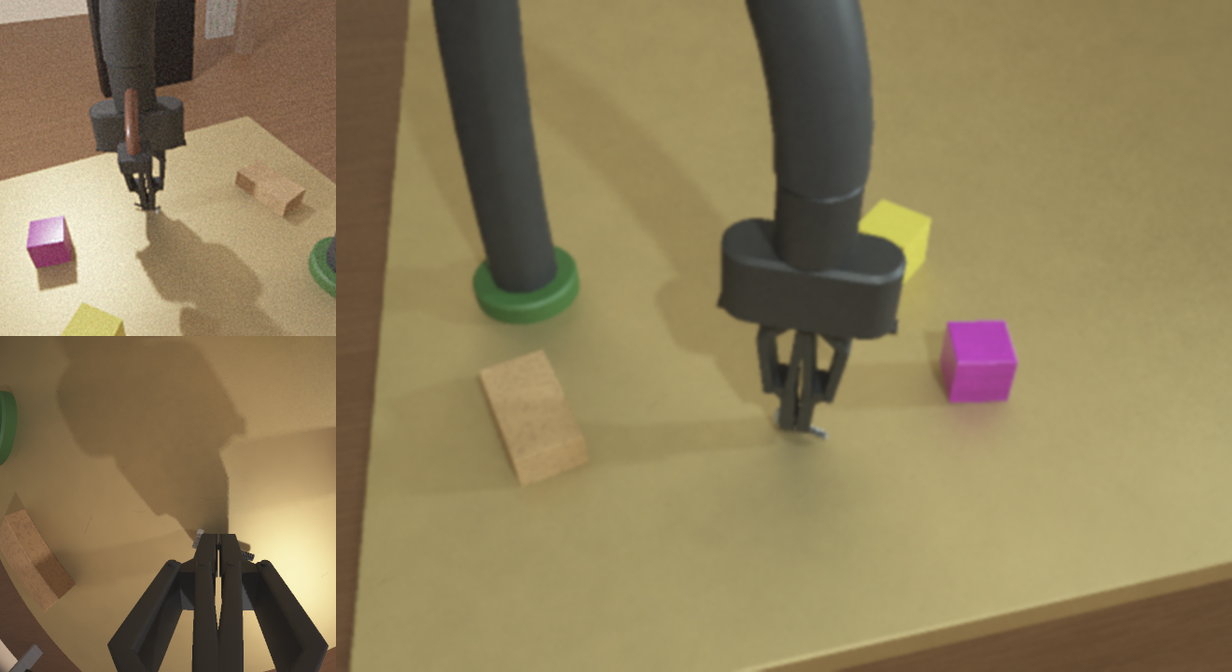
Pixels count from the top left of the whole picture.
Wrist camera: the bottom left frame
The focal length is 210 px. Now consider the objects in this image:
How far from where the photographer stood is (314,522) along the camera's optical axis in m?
0.124

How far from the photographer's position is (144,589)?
6.95 inches

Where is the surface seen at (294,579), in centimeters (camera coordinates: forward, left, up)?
(13.7, -9.8, -6.1)

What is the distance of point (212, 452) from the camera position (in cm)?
13.5

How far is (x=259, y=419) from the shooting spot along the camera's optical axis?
12.2 cm

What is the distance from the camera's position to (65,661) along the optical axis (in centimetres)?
171.1

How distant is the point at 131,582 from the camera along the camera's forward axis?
7.02 inches

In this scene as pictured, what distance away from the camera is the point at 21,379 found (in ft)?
0.566

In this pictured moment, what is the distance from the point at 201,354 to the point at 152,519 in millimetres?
127

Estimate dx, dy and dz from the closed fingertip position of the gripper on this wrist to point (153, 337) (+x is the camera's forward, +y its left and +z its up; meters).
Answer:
(-0.008, 0.053, 0.158)

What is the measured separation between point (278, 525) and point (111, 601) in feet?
0.558

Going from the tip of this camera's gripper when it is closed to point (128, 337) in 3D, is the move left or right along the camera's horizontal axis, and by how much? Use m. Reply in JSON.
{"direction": "left", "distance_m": 0.074}

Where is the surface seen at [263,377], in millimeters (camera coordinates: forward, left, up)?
(114, -60, 87)

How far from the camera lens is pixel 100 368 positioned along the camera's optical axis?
5.69 inches

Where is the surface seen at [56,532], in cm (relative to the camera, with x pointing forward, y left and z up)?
(19.2, 11.4, -2.8)

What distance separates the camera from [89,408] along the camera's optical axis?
0.506 feet

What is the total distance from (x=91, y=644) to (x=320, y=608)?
0.906 feet

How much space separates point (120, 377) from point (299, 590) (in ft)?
0.735

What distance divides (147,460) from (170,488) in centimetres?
2.6

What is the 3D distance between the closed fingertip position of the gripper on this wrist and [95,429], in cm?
13.1

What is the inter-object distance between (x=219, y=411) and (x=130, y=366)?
0.262 feet
